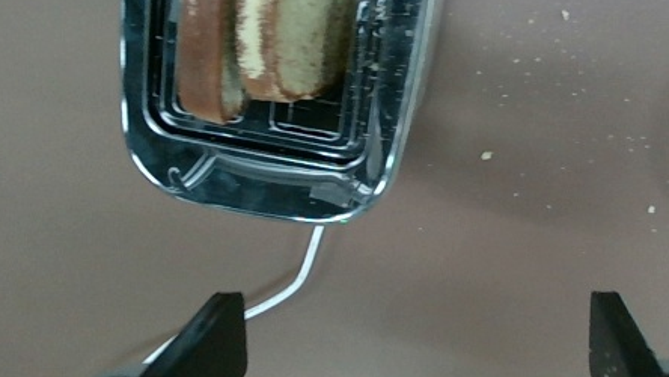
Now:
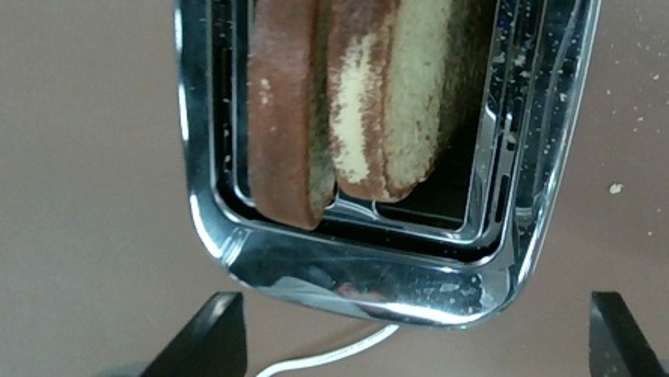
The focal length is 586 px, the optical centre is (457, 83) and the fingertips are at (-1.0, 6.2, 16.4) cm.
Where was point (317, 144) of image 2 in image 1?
[228, 55]
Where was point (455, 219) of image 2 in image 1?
[332, 132]
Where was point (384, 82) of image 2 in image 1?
[275, 0]
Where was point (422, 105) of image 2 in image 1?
[307, 35]
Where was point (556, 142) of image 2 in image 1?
[406, 67]
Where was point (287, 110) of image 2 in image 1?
[207, 21]
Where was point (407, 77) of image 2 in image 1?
[294, 6]
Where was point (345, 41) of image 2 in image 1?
out of view
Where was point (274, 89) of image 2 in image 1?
[199, 5]
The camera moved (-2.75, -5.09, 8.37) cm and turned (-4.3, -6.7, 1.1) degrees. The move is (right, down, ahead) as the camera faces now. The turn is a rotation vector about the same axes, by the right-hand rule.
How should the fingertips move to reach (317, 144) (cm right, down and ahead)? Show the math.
Same point in image 1: (228, 55)
Lens distortion: small
Without the rotation = (228, 55) rotated by (4.3, 6.7, -1.1) degrees = (302, 16)
Shift in y = 16 − 144 = -128 px
Pixels from centre = 16 − 83 = -67 px
Depth = (focal length × move down − pixels from centre × move ahead) / shift = (586 × (-5.09) − (-67) × 8.37) / (-128) = (-2982.74 − (-560.79)) / (-128) = -2421.95 / (-128) = 18.9 cm
Right of the camera = (x − centre x) × depth / focal length = (317 − 457) × 18.9 / 586 = -4.5 cm
Down from the camera = (y − centre y) × depth / focal length = (144 − 83) × 18.9 / 586 = 2.0 cm
Offset = (right, down, depth) − fingertips = (-4.5, 2.0, 18.9) − (-1.0, 6.2, 16.4) = (-3.5, -4.2, 2.5) cm
Is that point where the fingertips would close? no
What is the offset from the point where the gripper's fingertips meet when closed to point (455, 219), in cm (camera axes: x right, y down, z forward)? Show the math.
Same point in image 1: (332, 132)
Lens distortion: small
Without the rotation = (332, 132) rotated by (4.3, 6.7, -1.1) degrees = (403, 89)
Shift in y = 89 − 219 = -130 px
Pixels from centre = 89 − 83 = 6 px
Depth = (focal length × move down − pixels from centre × move ahead) / shift = (586 × (-5.09) − 6 × 8.37) / (-130) = (-2982.74 − 50.22) / (-130) = -3032.96 / (-130) = 23.3 cm
Right of the camera = (x − centre x) × depth / focal length = (455 − 457) × 23.3 / 586 = -0.1 cm
Down from the camera = (y − centre y) × depth / focal length = (219 − 83) × 23.3 / 586 = 5.4 cm
Offset = (right, down, depth) − fingertips = (-0.1, 5.4, 23.3) − (-1.0, 6.2, 16.4) = (0.9, -0.8, 6.9) cm
Is that point where the fingertips would close? no
